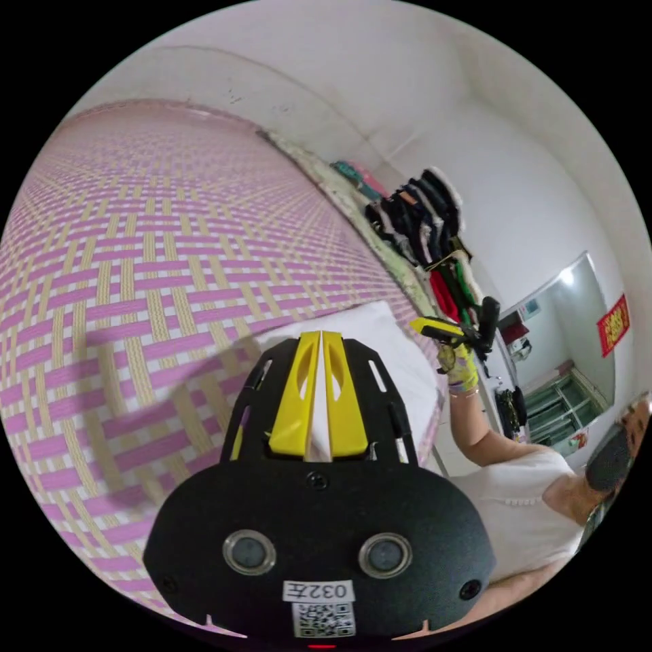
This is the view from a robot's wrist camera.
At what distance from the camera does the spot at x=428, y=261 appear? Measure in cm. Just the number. 112.2
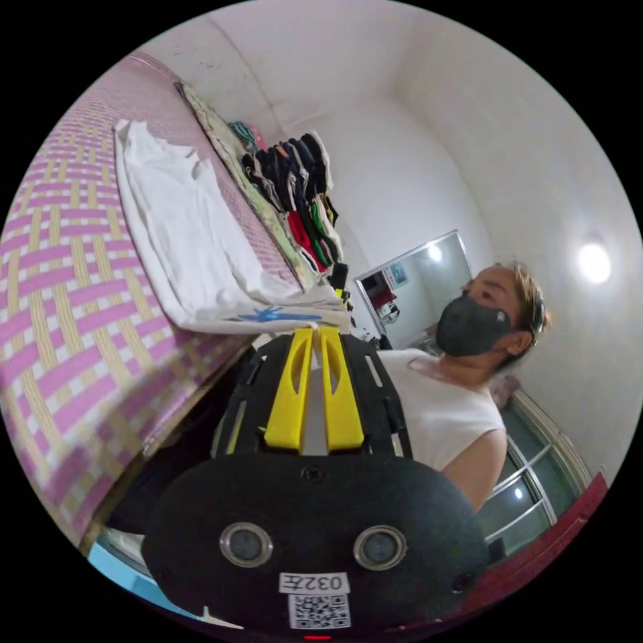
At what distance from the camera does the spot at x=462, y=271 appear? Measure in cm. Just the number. 233.0
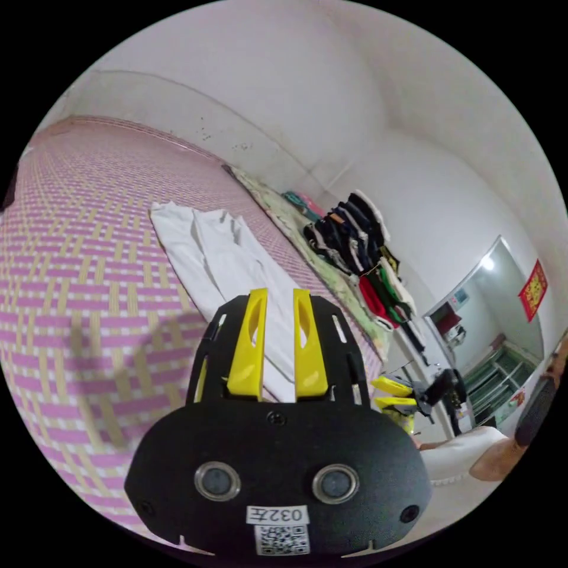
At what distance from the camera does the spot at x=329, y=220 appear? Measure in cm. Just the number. 101.7
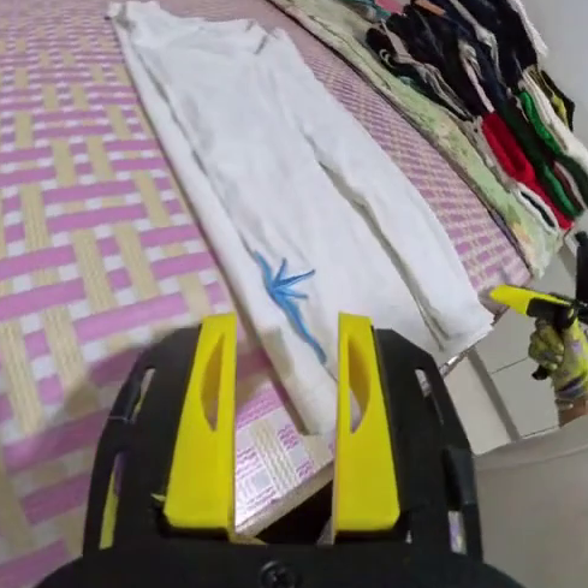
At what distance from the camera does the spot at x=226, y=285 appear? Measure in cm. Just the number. 25.9
